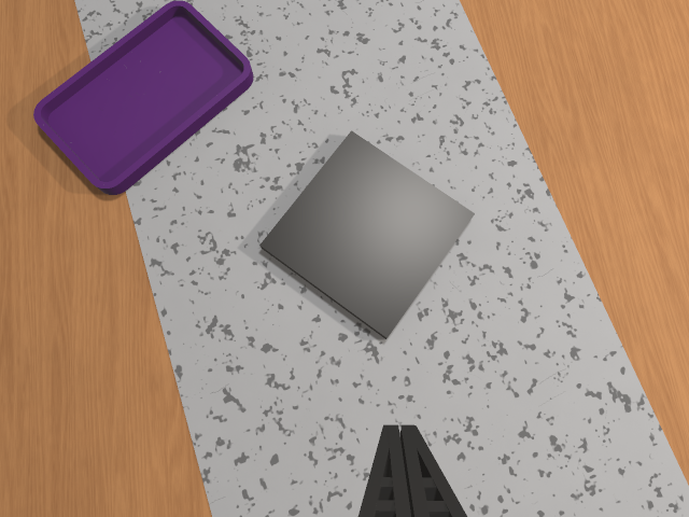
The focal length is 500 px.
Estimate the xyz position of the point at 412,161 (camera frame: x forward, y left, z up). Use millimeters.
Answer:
(376, -51, 73)

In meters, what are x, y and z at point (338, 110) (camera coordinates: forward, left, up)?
(0.385, 0.005, 0.113)

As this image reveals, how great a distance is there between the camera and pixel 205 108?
1.214 feet

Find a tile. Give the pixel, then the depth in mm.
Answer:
(367, 233), 352 mm

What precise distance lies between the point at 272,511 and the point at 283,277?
0.151 meters

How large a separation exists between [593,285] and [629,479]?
12.7 centimetres

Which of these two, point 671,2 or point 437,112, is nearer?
point 437,112

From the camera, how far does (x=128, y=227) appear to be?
362mm

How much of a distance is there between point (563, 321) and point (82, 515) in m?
0.340

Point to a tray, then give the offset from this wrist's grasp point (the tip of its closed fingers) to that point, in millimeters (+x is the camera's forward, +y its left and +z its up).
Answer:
(144, 97), offset (250, 166, 172)

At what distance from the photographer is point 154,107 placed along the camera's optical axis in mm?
381

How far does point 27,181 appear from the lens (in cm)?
37.0

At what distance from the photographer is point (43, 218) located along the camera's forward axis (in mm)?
363

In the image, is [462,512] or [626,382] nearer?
[462,512]

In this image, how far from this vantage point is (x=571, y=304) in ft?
1.153

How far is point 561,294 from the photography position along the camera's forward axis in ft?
1.158

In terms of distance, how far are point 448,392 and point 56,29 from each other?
40.8cm

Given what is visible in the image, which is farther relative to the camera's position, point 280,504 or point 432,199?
point 432,199

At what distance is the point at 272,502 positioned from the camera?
320 millimetres
